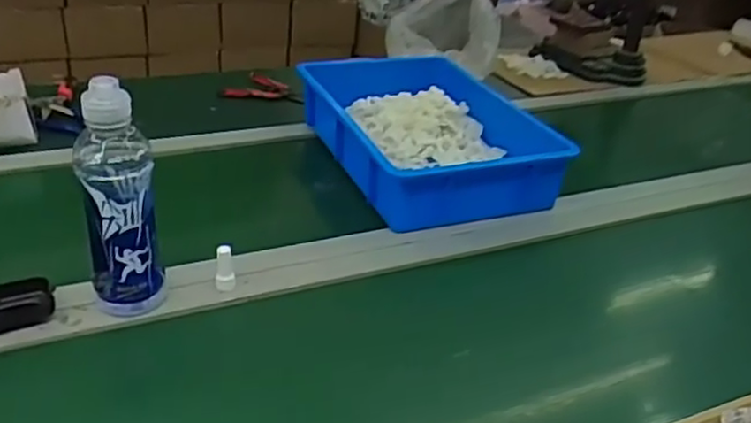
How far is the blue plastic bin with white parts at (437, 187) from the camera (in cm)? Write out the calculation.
Edges: (335, 159), (569, 139)
Real size ≈ 35.7 cm
Apparent size = √((569 − 335)² + (159 − 139)²) = 235 px
Focal length ≈ 690 px
Depth = focal length × real size ÷ apparent size = 690 × 35.7 ÷ 235 = 104.8 cm
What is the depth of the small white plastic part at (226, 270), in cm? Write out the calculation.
Edges: (222, 244), (226, 291)
Real size ≈ 5.0 cm
Apparent size = √((226 − 222)² + (291 − 244)²) = 47 px
Depth = focal length × real size ÷ apparent size = 690 × 5.0 ÷ 47 = 73.4 cm
